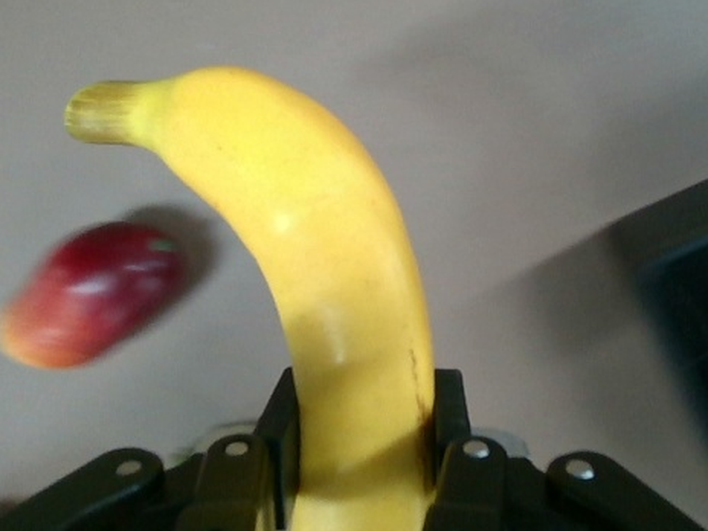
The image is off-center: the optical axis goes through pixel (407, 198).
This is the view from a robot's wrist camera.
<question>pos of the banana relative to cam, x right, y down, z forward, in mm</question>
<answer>(-24, -2, 130)</answer>
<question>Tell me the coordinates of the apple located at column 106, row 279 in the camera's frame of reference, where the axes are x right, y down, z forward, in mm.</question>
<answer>(-160, 43, 312)</answer>
